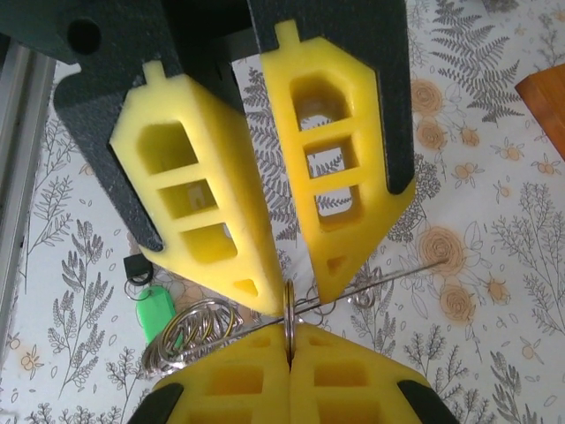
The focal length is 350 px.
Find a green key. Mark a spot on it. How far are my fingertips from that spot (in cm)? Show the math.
Where the fingertips would meet: pixel (289, 343), depth ≈ 9.3 cm
Green key: pixel (153, 313), depth ≈ 22.6 cm
Forward = object depth - fingertip depth = 22.6 - 9.3 = 13.3 cm
Right of the fingertips ≈ -8.8 cm
Down from the fingertips ≈ 3.1 cm
Straight-line distance = √(forward² + right² + down²) = √(13.3² + (-8.8)² + 3.1²) = 16.2 cm
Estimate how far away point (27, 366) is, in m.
0.212
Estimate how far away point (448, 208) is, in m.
0.290
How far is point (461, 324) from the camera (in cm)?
26.0
